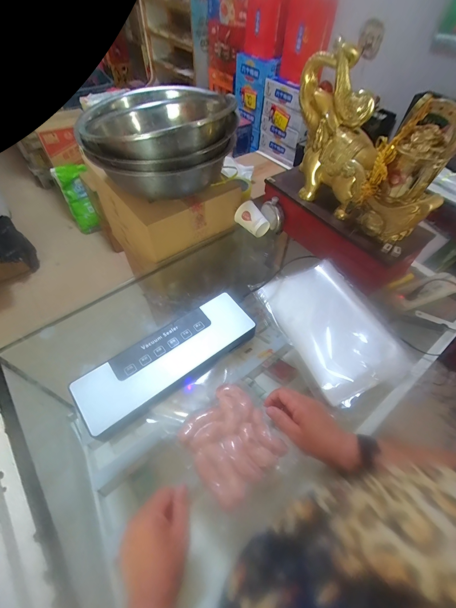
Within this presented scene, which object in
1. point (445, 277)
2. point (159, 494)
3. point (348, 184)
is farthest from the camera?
point (445, 277)

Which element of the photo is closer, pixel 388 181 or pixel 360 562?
pixel 360 562

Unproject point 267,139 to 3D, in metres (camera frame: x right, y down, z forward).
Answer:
(0.295, -1.230, 2.042)

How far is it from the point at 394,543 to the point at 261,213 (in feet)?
2.365

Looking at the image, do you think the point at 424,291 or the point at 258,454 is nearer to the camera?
the point at 258,454

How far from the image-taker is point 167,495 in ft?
1.309

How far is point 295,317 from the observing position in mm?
597

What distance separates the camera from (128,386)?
1.564 feet

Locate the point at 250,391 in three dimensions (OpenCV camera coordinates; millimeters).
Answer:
(41, 161, 503)

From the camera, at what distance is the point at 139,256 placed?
0.851 metres

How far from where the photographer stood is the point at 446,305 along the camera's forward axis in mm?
676

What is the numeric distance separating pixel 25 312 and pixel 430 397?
2.407m

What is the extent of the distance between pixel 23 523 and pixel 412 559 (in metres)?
0.503

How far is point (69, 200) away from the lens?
6.555ft

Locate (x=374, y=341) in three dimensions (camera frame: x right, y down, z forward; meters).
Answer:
(0.301, 0.077, 0.561)

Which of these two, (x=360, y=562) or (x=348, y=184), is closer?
(x=360, y=562)

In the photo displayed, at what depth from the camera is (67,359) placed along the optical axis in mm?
597

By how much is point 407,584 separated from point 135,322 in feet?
1.807

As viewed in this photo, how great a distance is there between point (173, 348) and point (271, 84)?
210.9 centimetres

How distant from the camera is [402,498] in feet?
0.716

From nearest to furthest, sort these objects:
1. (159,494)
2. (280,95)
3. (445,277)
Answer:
(159,494), (445,277), (280,95)

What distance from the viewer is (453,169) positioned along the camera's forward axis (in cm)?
106.0

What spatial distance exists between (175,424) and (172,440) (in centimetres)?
2.6
